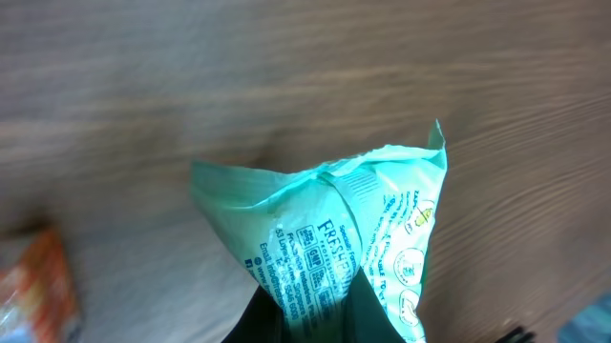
Prompt: Relative to the camera, is the surface at (70, 155) nearer than the surface at (235, 319)?
Response: Yes

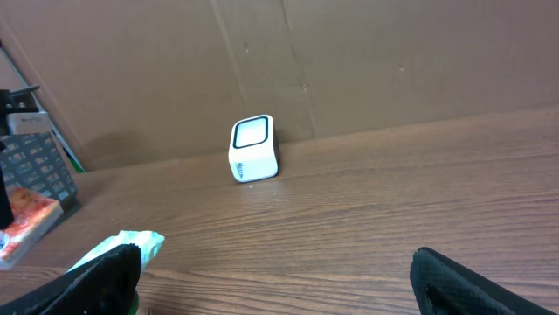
Prompt: Relative to the camera, is the surface at (178, 283) nearer than the surface at (319, 110)?
Response: Yes

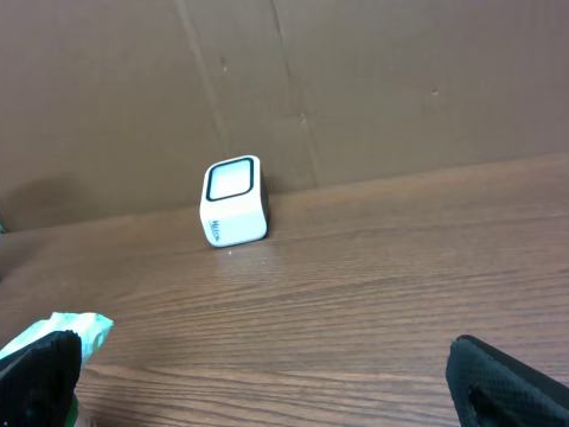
Prompt: Relative to the camera, is the surface at (247, 407) nearer than the surface at (176, 172)?
Response: Yes

